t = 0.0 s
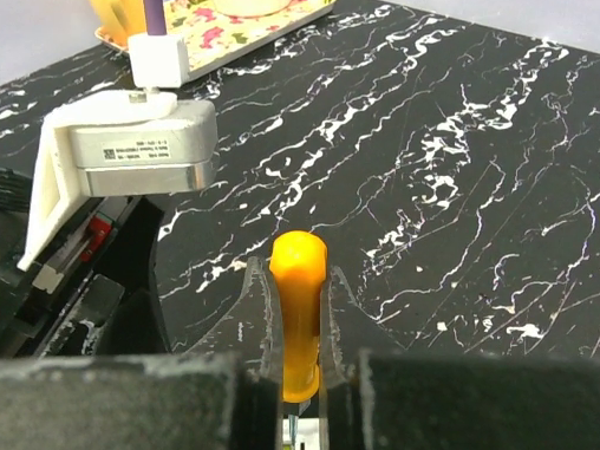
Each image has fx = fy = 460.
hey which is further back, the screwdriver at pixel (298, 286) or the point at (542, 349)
point at (542, 349)
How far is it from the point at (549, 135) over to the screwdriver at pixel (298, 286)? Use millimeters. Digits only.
404
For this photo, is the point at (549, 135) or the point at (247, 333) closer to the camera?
point at (247, 333)
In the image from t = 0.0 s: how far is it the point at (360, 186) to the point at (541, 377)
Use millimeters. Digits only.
370
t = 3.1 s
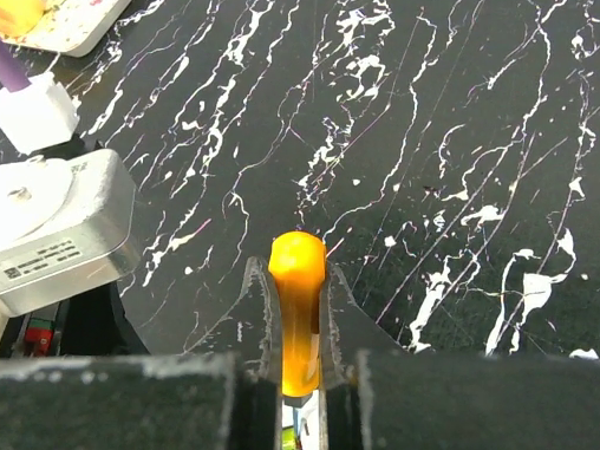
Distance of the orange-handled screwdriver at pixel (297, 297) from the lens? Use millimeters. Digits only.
123
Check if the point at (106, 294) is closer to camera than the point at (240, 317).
No.
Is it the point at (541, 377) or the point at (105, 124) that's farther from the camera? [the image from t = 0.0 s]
point at (105, 124)
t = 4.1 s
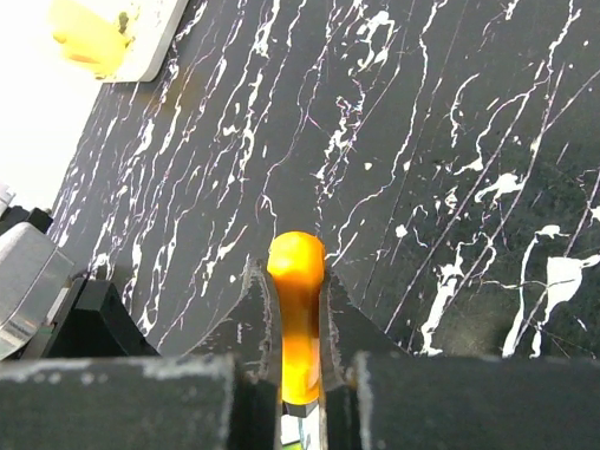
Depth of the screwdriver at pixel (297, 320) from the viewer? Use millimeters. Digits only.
128
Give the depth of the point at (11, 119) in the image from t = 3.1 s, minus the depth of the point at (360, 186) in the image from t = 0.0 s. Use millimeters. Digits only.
-261
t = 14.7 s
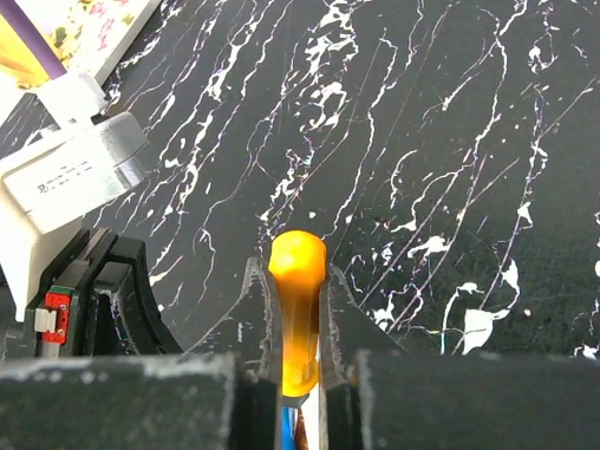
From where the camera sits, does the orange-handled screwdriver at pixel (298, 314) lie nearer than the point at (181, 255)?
Yes.
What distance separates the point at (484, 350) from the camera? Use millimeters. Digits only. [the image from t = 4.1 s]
189
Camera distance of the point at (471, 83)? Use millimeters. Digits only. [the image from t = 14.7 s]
276
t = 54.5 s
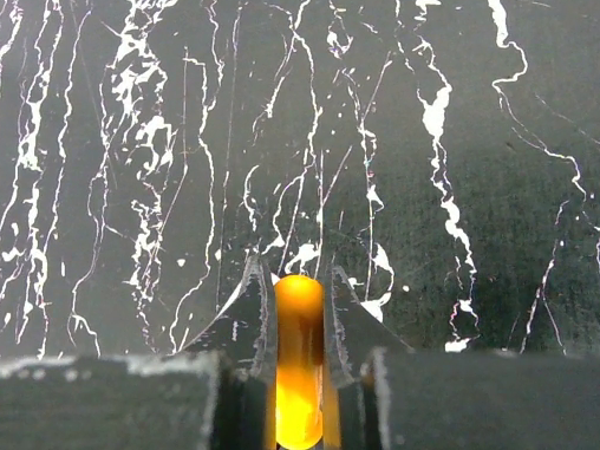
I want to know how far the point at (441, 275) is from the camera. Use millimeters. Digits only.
215
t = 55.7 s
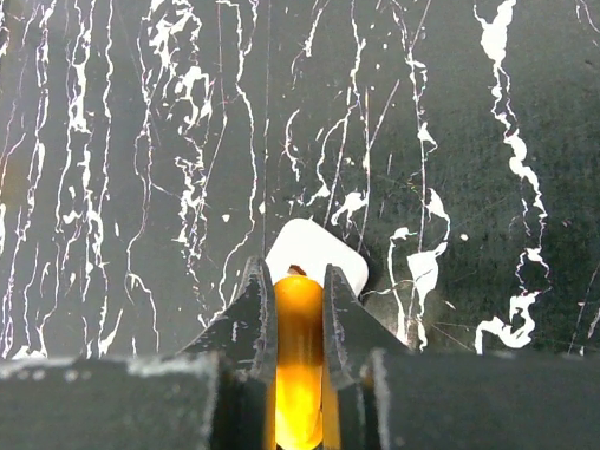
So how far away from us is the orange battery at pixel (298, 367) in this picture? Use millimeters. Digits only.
132
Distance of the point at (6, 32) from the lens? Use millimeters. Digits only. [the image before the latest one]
437
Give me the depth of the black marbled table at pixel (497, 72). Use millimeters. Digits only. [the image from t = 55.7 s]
197
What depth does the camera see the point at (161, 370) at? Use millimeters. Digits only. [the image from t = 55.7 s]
39
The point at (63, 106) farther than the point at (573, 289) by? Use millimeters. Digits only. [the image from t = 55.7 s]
221
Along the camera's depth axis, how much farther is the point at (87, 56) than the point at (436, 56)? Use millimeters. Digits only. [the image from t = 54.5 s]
130
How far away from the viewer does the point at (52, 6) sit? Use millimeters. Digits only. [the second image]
582
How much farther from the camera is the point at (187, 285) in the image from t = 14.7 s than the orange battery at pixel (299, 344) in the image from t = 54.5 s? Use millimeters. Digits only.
195
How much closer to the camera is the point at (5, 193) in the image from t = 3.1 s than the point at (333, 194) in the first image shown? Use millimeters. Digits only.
272
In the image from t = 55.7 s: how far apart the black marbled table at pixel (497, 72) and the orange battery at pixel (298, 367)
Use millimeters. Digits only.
152
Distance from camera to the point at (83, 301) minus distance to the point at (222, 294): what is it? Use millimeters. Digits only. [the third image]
-110
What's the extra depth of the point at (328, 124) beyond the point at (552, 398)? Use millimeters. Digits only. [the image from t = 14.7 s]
286
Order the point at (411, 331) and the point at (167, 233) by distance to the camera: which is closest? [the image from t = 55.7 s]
point at (411, 331)
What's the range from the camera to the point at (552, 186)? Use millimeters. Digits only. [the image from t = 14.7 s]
223
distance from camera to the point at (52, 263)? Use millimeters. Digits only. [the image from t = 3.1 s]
124
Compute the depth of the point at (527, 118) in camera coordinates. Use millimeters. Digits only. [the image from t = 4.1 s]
204
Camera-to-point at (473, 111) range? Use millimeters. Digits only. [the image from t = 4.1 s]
225
